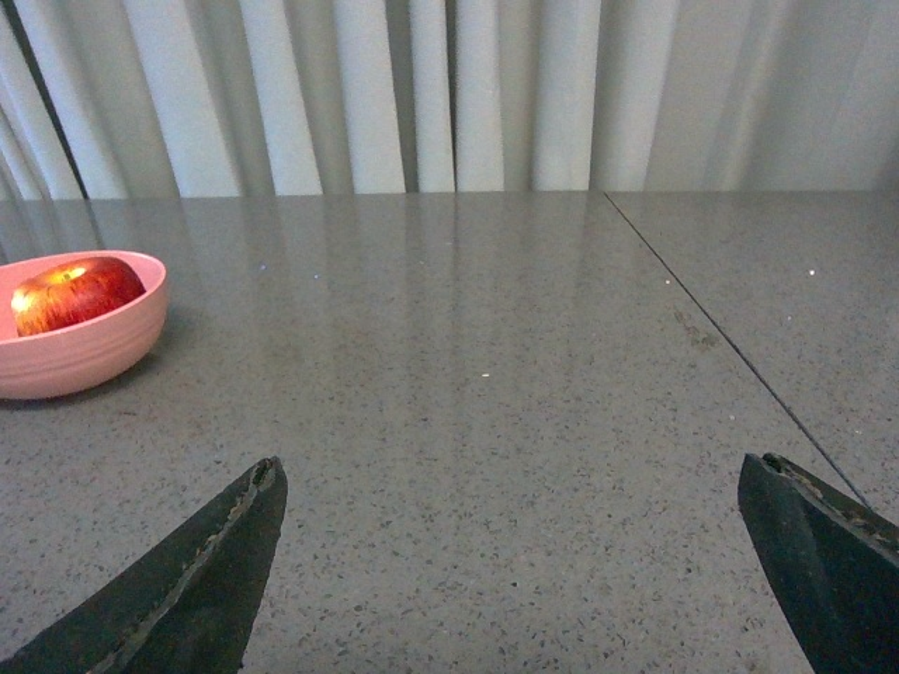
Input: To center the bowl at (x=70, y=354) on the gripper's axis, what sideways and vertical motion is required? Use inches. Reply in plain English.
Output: Shift 8.4 inches left and 3.3 inches down.
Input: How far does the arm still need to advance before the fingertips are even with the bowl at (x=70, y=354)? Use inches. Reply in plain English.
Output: Estimated 7.0 inches.
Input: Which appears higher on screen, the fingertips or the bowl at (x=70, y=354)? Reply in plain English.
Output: The bowl at (x=70, y=354) is higher in the photo.
